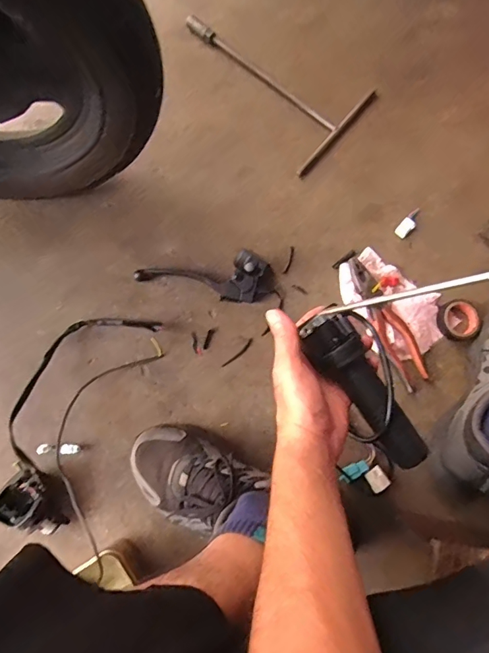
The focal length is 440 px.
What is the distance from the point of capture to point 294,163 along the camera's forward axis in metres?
0.679

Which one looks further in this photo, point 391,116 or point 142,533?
point 391,116

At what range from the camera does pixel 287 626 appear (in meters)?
0.247

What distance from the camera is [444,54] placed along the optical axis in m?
0.739

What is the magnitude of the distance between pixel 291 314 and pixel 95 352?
27.5 cm

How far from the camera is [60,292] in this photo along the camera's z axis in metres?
0.609

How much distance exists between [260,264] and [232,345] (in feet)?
0.386

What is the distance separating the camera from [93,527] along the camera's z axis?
545mm

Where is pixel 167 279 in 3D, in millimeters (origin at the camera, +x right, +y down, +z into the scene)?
(-110, -67, 630)

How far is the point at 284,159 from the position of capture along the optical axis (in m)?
0.684

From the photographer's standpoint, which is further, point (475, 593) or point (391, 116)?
point (391, 116)

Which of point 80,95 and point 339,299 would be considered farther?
point 339,299

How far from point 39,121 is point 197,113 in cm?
24.1

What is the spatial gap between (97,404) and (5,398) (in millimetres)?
122

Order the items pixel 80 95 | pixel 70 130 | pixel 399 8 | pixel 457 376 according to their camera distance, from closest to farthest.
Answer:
pixel 80 95
pixel 70 130
pixel 457 376
pixel 399 8

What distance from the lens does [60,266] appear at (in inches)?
24.27

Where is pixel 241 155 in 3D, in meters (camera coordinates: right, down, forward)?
(-0.005, -0.265, 0.688)

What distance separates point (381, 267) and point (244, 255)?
209 mm

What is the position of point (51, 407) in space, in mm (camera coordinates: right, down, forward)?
(-254, 107, 583)

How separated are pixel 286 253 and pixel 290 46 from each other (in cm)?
36.1

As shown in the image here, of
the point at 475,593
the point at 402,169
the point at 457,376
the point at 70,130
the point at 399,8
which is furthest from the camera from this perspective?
the point at 399,8

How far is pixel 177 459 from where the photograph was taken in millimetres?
524

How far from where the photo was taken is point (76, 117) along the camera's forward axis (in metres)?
0.526
